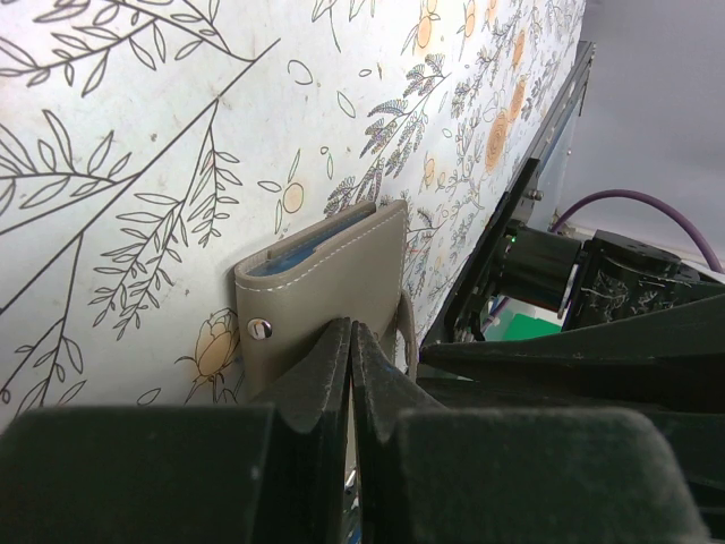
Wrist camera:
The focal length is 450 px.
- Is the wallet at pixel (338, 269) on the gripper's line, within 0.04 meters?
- Yes.
